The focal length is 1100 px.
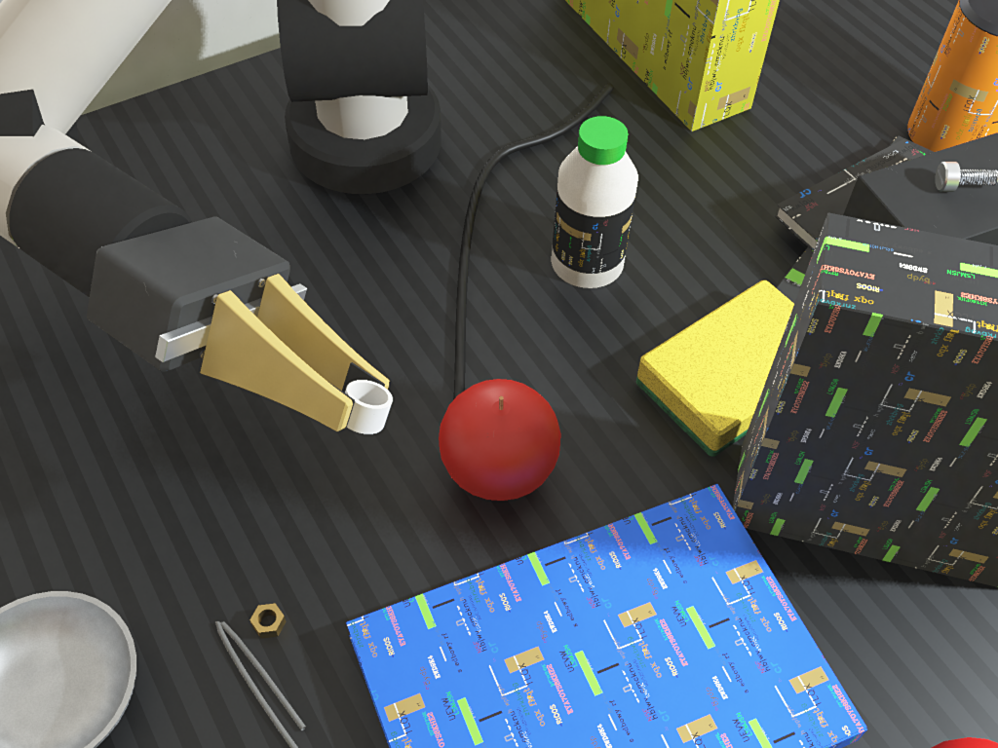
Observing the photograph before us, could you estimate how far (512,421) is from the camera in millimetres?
617

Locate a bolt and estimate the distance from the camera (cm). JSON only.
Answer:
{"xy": [958, 176], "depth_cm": 69.7}

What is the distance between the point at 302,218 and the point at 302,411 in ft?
0.932

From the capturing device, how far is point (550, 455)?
0.627 metres

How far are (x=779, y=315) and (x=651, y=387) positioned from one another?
0.098 metres

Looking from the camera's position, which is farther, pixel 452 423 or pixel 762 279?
pixel 762 279

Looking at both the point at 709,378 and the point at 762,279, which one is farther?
the point at 762,279

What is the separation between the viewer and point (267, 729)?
0.578 meters

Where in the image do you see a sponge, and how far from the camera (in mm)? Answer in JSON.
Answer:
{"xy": [718, 367], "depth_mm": 688}

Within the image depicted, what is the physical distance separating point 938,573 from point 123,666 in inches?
17.98

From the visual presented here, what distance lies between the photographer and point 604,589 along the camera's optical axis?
60.8 centimetres

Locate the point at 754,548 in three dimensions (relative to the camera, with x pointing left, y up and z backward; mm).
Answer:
(-145, -99, -625)

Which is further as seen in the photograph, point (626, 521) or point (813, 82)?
point (813, 82)

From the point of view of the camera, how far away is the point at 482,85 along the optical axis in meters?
0.884

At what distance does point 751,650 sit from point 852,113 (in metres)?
0.476

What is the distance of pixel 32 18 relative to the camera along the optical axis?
59.6cm

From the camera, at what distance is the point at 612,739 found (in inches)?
22.03

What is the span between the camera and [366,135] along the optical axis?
2.594 feet

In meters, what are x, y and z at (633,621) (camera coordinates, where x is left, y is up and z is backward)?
(-0.073, -0.134, -0.597)
